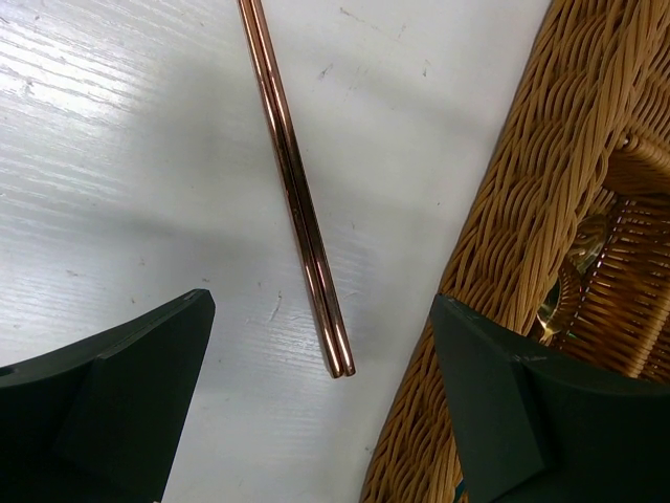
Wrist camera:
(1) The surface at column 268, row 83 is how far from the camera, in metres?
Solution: 0.167
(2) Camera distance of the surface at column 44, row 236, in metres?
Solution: 0.156
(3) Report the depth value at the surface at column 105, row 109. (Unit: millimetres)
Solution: 151
